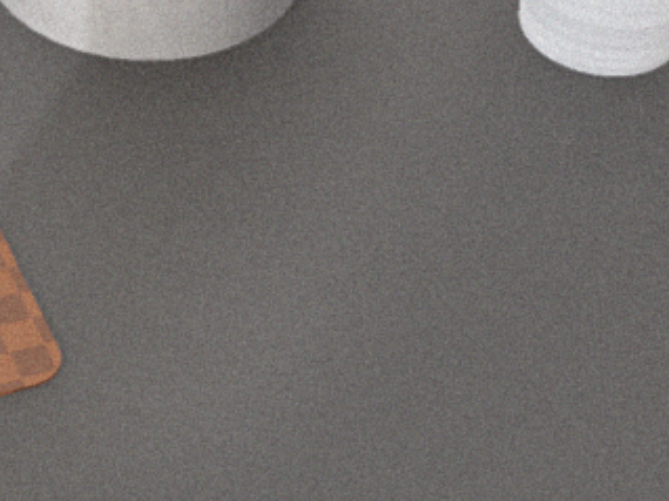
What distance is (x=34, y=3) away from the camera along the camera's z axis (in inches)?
29.48

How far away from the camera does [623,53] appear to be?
758 millimetres

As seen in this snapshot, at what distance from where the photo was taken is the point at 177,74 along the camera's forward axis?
0.75 metres

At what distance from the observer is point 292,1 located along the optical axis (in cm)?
77.7

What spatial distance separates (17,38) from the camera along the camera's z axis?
0.75 meters

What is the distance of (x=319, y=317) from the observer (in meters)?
0.68
